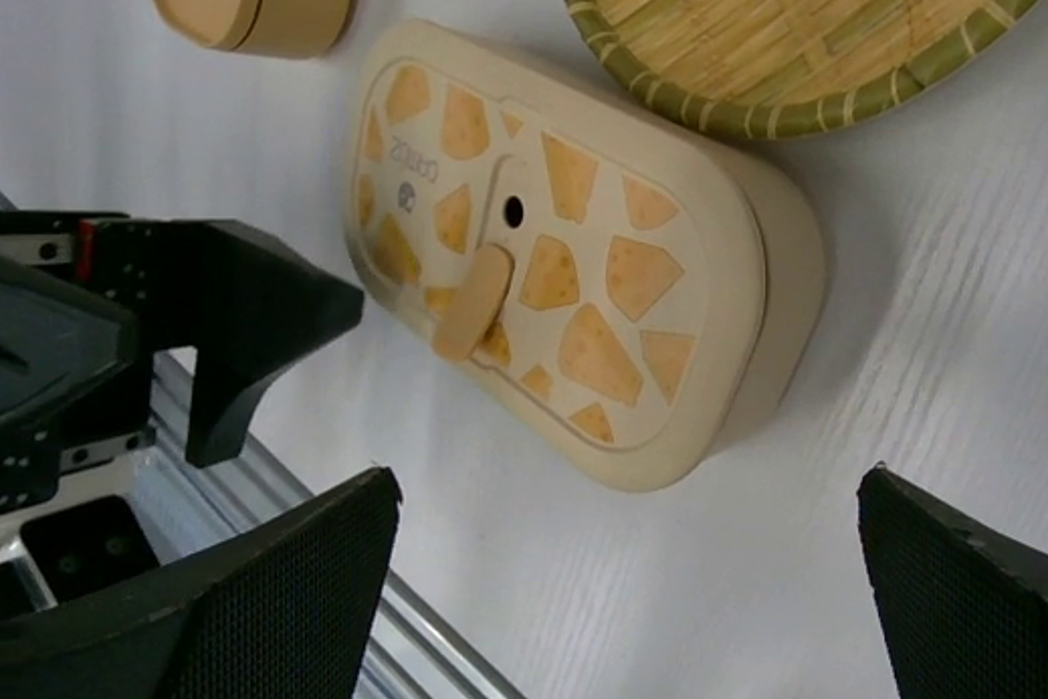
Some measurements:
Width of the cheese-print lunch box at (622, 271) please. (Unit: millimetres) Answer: Roughly 100 mm.
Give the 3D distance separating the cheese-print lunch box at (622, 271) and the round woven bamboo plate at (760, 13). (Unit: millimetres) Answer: Roughly 84 mm.
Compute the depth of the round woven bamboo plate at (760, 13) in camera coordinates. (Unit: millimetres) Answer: Roughly 223 mm.
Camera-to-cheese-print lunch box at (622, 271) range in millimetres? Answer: Roughly 216 mm.
